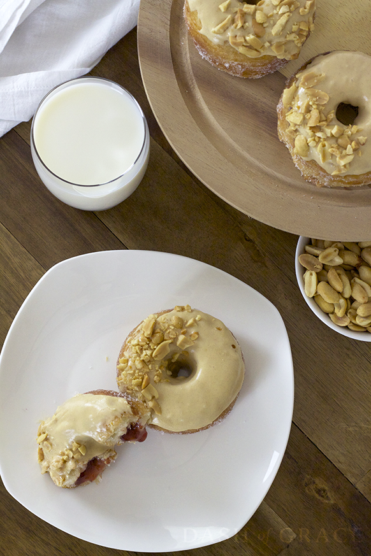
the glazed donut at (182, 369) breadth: 9 centimetres
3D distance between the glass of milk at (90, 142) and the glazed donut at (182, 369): 18 centimetres
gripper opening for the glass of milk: 8 centimetres
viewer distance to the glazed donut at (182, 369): 55 centimetres
